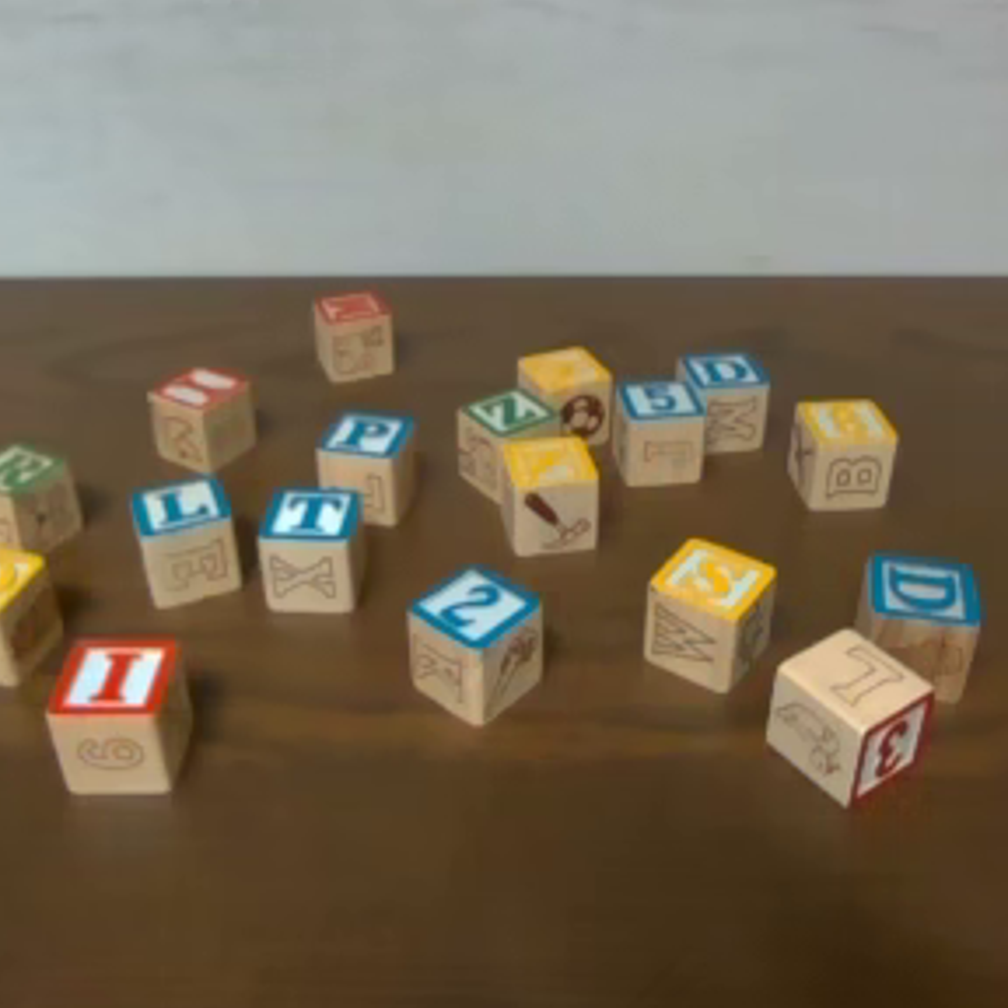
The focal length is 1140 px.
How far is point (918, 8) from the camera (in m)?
0.549
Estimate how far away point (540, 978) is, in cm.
26.8
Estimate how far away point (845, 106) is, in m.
0.574
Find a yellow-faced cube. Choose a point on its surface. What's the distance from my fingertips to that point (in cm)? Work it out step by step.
Where the fingertips would meet: pixel (469, 849), depth ≈ 9.5 cm
Yellow-faced cube: pixel (712, 593), depth ≈ 34.2 cm
Forward = object depth − fingertip depth = 34.2 − 9.5 = 24.7 cm
Right of the fingertips ≈ 7.2 cm
Down from the fingertips ≈ 1.4 cm
Distance = √(forward² + right² + down²) = √(24.7² + 7.2² + 1.4²) = 25.8 cm
